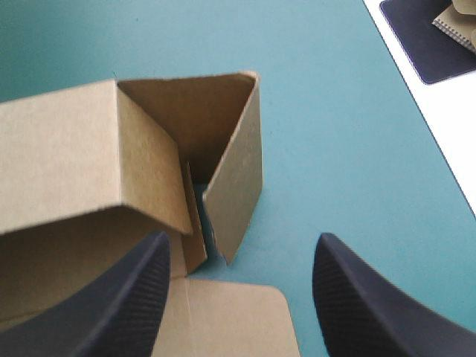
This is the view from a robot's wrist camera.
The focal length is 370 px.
<question>Side of the box at pixel (103, 159) with respect to the end effector: left or right? Tell me briefly.</question>
<answer>Left for the box at pixel (103, 159).</answer>
<question>Let me know the depth of the box at pixel (103, 159). Tell me briefly.</question>
<answer>Maybe 8.8 inches.</answer>
